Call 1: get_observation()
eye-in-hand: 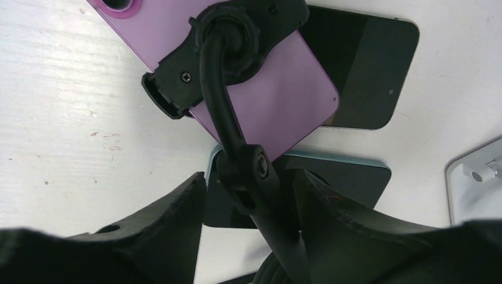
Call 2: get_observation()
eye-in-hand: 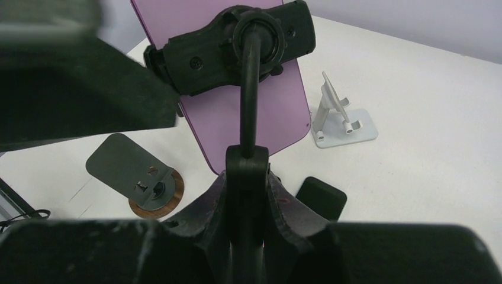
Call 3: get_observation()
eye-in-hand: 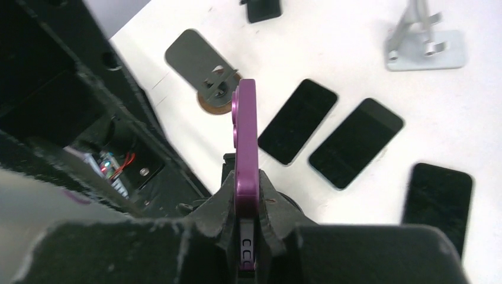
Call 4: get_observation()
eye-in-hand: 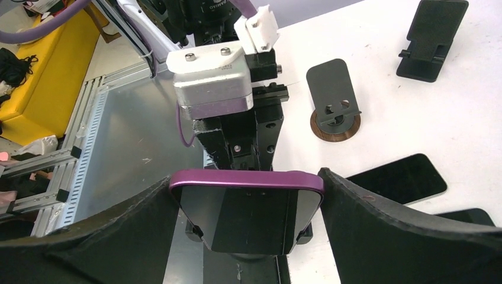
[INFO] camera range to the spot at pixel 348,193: 10.4 cm
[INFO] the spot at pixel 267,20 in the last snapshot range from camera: 13.0 cm
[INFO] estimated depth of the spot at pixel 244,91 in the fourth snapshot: 14.1 cm
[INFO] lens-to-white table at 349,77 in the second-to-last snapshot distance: 42.5 cm
